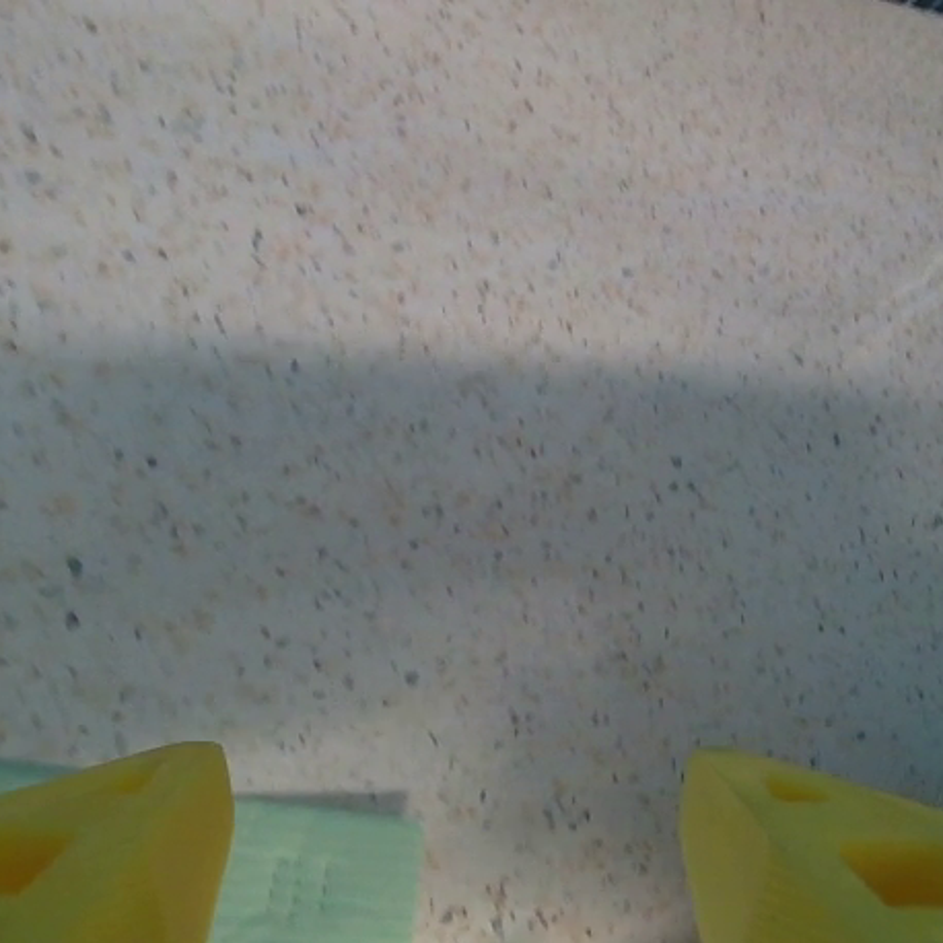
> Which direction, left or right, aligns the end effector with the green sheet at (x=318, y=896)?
left
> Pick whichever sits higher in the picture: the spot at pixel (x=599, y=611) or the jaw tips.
the spot at pixel (x=599, y=611)
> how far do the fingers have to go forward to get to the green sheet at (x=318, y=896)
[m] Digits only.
0.04
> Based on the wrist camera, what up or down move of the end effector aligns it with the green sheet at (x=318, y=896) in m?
0.08 down
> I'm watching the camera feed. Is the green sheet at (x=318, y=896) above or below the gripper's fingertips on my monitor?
below
